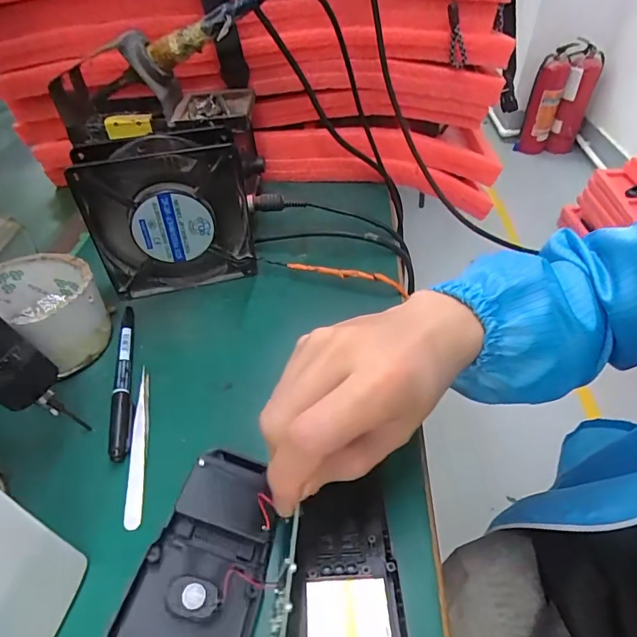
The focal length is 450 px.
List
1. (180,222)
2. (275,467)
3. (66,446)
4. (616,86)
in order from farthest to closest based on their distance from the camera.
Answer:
(616,86) → (180,222) → (66,446) → (275,467)

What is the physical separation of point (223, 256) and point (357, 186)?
208 millimetres

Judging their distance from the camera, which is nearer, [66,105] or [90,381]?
[90,381]

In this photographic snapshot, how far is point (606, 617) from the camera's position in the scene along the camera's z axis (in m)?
0.306

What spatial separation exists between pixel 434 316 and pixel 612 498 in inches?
7.98

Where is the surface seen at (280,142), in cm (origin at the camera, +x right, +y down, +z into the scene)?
(-4.3, -19.9, 50.5)

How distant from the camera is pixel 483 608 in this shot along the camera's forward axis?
353 millimetres

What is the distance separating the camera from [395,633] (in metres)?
0.200

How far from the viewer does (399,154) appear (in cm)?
50.4

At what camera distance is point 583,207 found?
1.621m

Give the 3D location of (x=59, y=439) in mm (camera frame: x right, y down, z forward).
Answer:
(-162, 76, 280)

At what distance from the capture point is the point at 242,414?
30.7 cm

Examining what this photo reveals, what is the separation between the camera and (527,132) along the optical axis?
2.229m

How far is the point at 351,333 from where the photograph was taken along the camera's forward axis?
216 mm

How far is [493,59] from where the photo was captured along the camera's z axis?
0.457 metres

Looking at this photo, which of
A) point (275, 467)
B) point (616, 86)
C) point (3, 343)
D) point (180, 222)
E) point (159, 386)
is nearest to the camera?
point (275, 467)

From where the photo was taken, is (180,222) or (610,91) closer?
(180,222)

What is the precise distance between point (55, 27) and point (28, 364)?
385mm

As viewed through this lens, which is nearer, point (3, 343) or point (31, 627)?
point (31, 627)

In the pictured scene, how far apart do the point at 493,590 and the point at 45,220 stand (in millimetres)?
573

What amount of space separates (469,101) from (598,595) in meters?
0.453

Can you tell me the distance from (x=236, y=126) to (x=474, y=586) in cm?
42.9

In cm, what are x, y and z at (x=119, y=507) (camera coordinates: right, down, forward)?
(-11.3, 10.7, 25.3)
